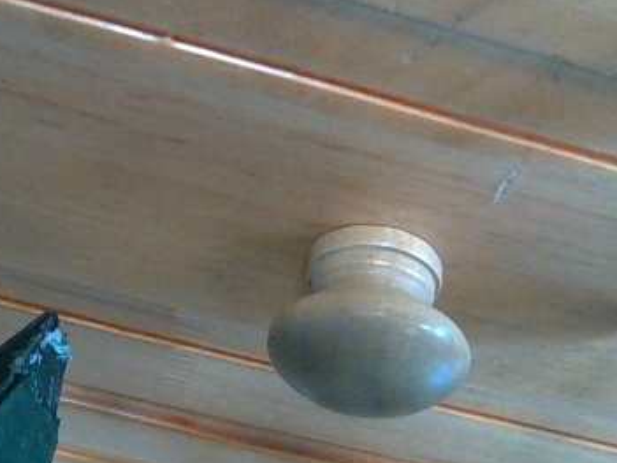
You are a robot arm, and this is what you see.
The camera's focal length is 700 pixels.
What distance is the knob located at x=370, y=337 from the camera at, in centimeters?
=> Approximately 8.1 centimeters
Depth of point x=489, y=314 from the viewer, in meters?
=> Approximately 0.104 meters
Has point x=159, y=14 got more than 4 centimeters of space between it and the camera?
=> Yes
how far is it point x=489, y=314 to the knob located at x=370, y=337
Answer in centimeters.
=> Approximately 3.0 centimeters
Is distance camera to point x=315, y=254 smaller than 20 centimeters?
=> Yes
